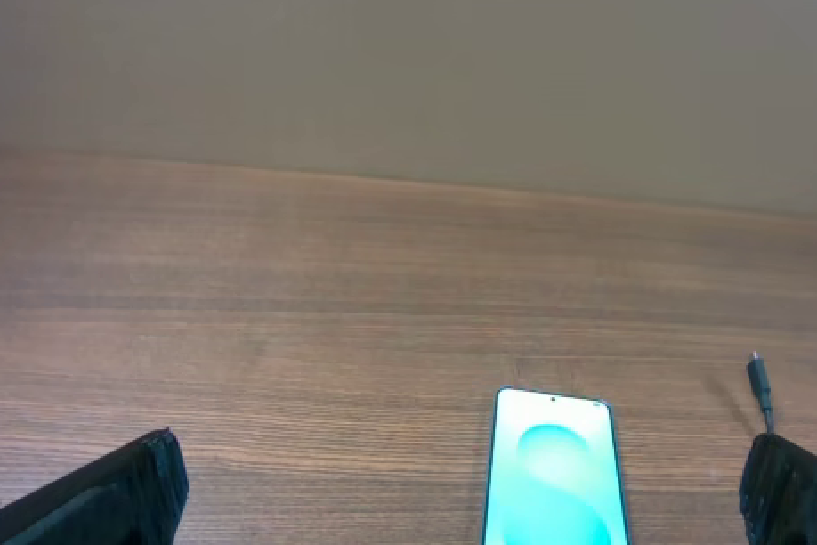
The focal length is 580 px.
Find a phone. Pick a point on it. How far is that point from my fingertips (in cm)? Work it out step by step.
Where the fingertips would meet: at (467, 462), depth ≈ 9.5 cm
Phone: at (556, 529), depth ≈ 27.1 cm
Ahead = object depth - fingertip depth = 27.1 - 9.5 = 17.6 cm
Right of the fingertips ≈ 4.0 cm
Down from the fingertips ≈ 9.4 cm
Straight-line distance = √(ahead² + right² + down²) = √(17.6² + 4.0² + 9.4²) = 20.3 cm
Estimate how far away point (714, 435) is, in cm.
34.6
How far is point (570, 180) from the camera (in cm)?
63.3
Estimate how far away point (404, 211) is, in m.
0.56
